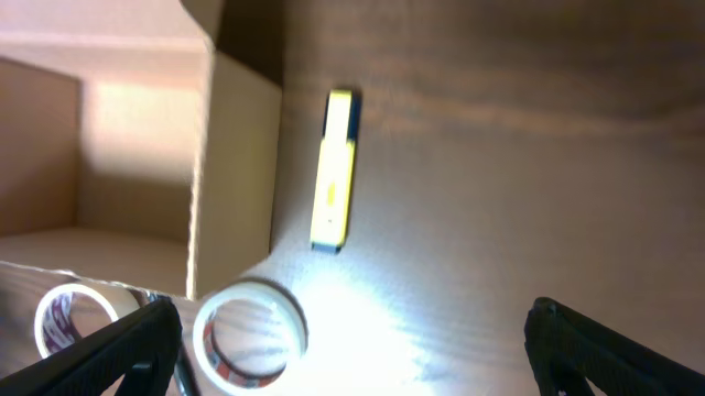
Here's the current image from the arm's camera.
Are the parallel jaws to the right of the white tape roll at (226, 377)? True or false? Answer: true
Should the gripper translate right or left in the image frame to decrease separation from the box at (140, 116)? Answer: left
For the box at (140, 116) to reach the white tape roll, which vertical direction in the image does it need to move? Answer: down
